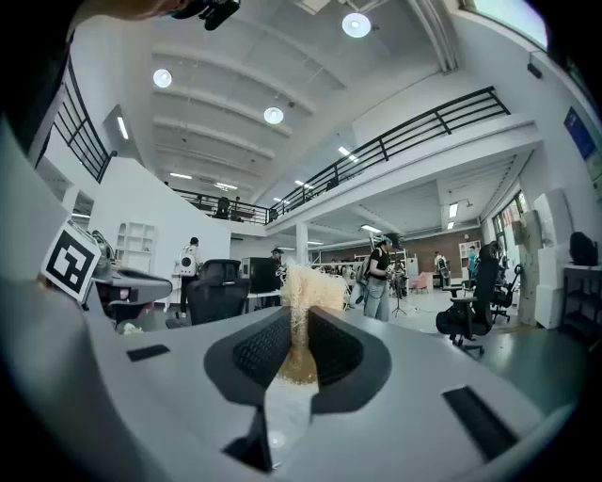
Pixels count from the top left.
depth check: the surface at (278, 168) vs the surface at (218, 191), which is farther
The surface at (218, 191)
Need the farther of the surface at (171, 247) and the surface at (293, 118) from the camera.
The surface at (293, 118)
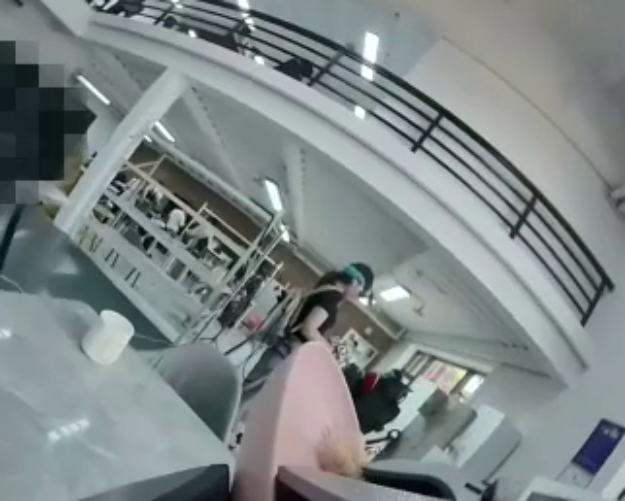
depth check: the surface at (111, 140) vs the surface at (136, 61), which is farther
The surface at (136, 61)
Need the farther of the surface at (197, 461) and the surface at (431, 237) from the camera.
The surface at (431, 237)
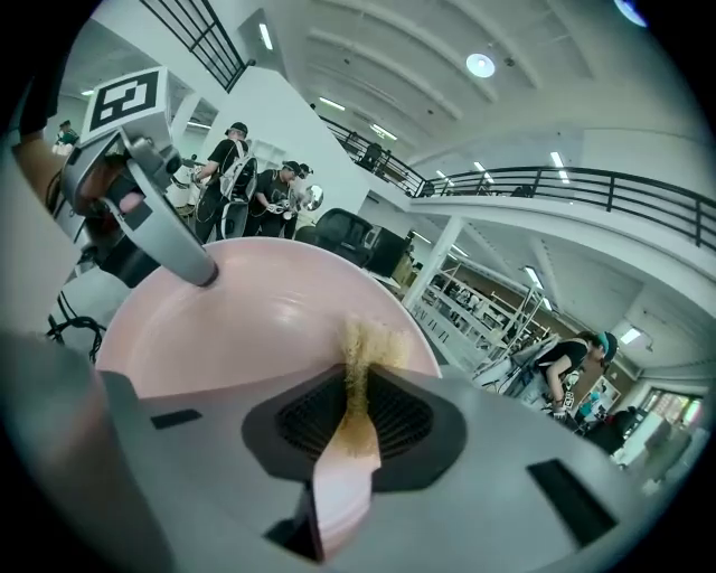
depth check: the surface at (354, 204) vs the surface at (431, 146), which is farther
The surface at (431, 146)
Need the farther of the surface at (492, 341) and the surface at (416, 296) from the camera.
The surface at (416, 296)
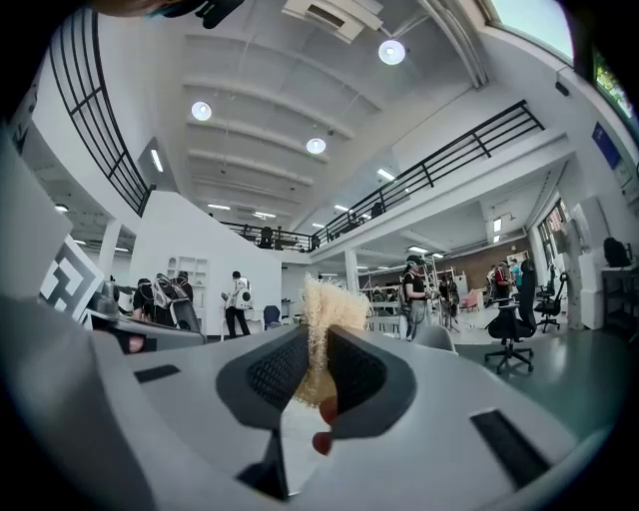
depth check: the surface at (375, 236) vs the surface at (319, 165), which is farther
The surface at (319, 165)
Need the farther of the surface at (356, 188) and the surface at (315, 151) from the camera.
The surface at (356, 188)
